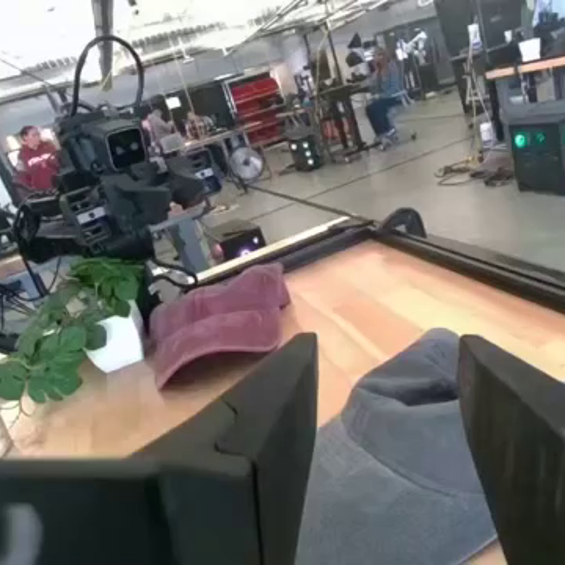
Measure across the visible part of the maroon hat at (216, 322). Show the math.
True size: about 17.5 cm
Opposite edges: (153, 345), (289, 298)
Apparent size = sqrt((289 - 153)^2 + (345 - 298)^2) = 144 px
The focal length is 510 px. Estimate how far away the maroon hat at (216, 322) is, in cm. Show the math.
Distance = focal length * true size / apparent size = 510 * 17.5 / 144 = 62.0 cm
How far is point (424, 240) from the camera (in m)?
0.726
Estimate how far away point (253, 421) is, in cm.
6.9
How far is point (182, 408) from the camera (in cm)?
50.4
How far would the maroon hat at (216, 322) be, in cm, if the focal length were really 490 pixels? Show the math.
Distance = focal length * true size / apparent size = 490 * 17.5 / 144 = 59.5 cm
